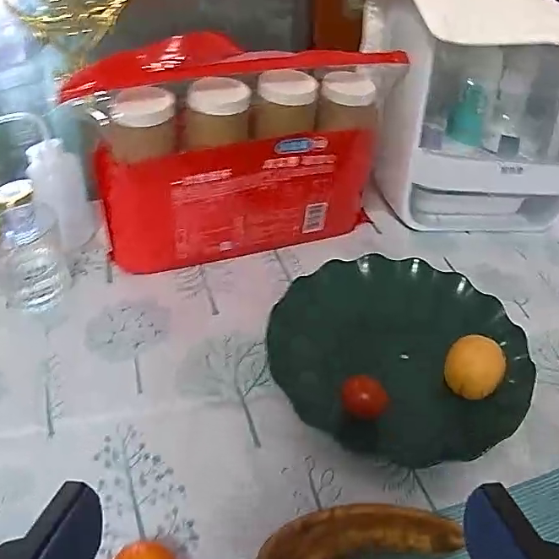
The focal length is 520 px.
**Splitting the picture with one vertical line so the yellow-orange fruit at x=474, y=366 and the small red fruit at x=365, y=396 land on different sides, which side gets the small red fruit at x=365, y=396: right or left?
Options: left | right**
left

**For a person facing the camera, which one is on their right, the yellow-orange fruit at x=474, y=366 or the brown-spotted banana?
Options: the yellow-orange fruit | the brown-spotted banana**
the brown-spotted banana

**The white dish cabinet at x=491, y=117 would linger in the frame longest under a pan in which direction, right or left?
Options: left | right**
right

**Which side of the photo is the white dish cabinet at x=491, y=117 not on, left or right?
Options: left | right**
left

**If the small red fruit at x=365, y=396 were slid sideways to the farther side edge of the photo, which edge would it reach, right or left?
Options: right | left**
left

